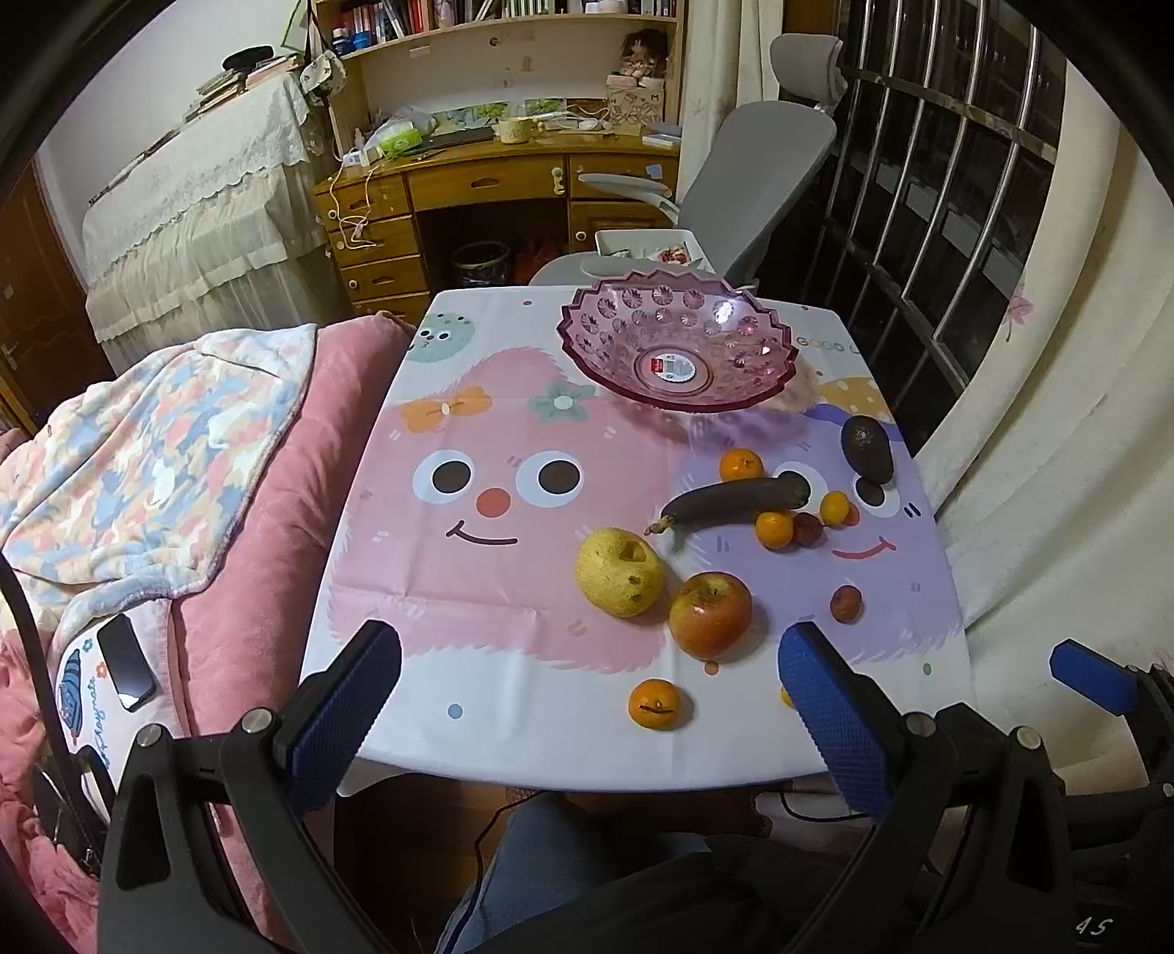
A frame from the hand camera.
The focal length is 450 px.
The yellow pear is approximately 7.2 centimetres in width.
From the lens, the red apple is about 31.9 centimetres away.
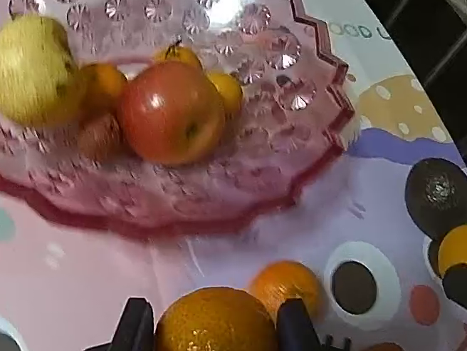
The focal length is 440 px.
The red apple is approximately 6.6 centimetres in width.
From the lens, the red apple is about 25.9 centimetres away.
